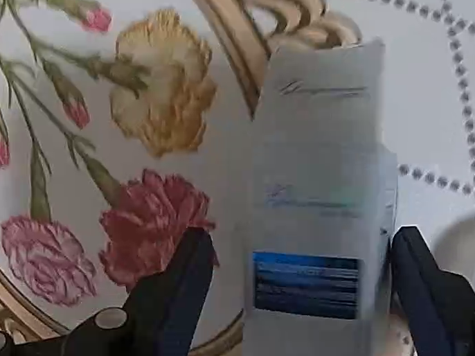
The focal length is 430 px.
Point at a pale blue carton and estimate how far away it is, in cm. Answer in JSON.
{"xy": [317, 250], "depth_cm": 10.1}
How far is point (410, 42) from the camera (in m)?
0.14
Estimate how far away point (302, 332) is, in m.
0.10
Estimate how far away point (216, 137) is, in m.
0.14
